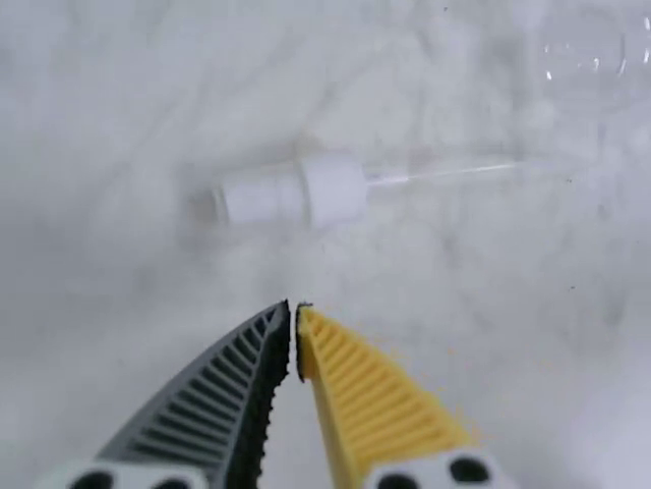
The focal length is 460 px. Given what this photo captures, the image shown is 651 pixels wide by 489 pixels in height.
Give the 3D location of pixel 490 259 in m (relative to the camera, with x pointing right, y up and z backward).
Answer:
(0.067, -0.005, -0.187)

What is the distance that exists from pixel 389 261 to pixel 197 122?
0.083 metres

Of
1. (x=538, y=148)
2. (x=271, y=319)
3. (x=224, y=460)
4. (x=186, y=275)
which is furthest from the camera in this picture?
(x=538, y=148)

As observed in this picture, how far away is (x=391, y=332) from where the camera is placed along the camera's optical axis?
0.571ft

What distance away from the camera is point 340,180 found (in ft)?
0.540

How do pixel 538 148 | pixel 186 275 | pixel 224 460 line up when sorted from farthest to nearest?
pixel 538 148 > pixel 186 275 > pixel 224 460

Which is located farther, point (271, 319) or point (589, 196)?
point (589, 196)

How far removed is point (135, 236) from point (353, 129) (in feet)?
0.271

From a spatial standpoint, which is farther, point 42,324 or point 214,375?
point 42,324

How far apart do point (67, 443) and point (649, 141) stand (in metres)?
0.264

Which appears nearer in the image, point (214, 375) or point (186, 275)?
point (214, 375)

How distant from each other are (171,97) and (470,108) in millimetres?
112

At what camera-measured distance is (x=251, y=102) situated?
154mm

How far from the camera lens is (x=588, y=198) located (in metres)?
0.203

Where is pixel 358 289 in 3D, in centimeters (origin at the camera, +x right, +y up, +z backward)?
(1.2, -1.6, -16.8)

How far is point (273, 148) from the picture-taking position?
15.7 cm

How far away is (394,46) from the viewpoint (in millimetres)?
170

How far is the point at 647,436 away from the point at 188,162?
240 millimetres

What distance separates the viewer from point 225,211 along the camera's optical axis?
152 millimetres

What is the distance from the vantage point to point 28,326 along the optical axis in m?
0.136

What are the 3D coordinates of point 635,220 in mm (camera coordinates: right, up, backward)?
(142, 12, -212)

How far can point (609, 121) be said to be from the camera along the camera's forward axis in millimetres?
205
